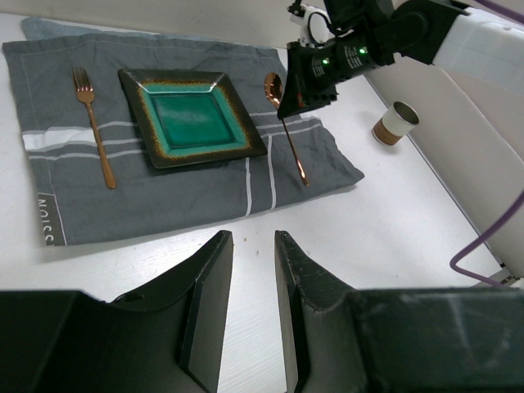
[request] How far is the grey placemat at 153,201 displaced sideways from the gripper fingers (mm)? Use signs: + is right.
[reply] -147
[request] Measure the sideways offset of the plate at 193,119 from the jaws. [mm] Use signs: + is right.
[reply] -115
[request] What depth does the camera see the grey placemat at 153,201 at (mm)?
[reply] 443
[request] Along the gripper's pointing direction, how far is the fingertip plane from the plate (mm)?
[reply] 378
